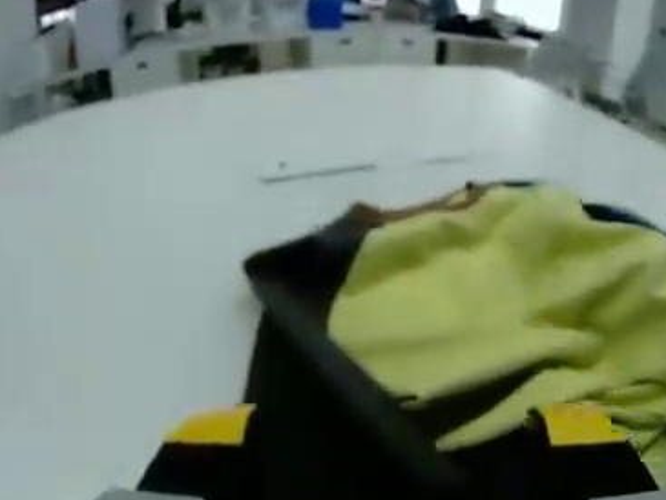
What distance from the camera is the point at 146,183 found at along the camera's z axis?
396mm

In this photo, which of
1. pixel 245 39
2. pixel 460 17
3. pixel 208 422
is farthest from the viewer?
pixel 460 17

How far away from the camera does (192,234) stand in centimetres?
31.1

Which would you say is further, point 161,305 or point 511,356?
point 161,305

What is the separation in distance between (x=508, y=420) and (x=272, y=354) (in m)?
0.121

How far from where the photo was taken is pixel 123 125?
1.965 feet

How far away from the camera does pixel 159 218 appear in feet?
1.093

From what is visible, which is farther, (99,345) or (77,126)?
(77,126)

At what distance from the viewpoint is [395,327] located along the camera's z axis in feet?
0.699

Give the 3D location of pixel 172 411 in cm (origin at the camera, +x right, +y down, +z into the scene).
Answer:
(-8.7, 8.3, 17.9)

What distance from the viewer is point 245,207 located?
1.126 feet

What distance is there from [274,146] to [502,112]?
0.412m

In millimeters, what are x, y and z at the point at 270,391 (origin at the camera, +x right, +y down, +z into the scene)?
(-32, 69, 180)

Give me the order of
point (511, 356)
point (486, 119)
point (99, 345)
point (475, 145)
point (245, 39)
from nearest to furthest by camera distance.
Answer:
point (511, 356)
point (99, 345)
point (475, 145)
point (486, 119)
point (245, 39)

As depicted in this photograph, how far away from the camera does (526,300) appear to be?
22.0 centimetres

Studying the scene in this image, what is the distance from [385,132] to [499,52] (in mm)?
2503

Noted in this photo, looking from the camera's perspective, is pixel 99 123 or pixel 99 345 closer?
pixel 99 345

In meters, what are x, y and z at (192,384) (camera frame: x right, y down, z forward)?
(-0.078, 0.072, 0.193)

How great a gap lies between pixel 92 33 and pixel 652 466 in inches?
98.06

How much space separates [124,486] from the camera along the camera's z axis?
5.57 inches

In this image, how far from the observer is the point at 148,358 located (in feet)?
0.678

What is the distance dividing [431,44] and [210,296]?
242.7cm

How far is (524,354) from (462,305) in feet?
0.227
